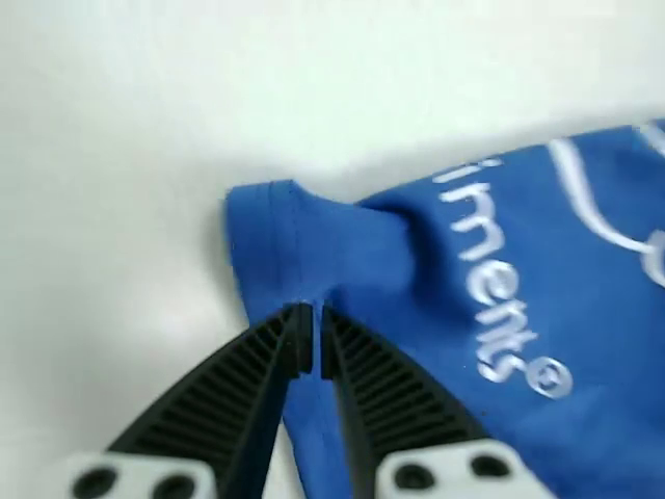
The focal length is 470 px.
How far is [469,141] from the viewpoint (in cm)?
14.8

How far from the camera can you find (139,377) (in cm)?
17.8

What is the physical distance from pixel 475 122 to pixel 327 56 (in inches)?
1.95

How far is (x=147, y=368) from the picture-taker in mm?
177

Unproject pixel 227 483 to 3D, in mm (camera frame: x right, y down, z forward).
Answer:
(-17, 38, 76)

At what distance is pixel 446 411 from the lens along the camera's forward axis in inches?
3.51

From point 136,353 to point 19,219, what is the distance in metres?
0.06

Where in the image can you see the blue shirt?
(313, 261)

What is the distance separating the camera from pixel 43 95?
0.471 ft

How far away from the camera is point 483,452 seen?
77mm

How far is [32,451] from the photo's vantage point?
19.3cm

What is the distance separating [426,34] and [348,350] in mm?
95

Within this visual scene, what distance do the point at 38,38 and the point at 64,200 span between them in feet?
0.16

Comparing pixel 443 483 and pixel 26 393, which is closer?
pixel 443 483

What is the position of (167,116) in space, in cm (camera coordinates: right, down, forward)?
(-5.0, -4.1, 14.5)

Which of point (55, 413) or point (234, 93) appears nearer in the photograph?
point (234, 93)

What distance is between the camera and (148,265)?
0.532ft

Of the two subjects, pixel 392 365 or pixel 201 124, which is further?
pixel 201 124
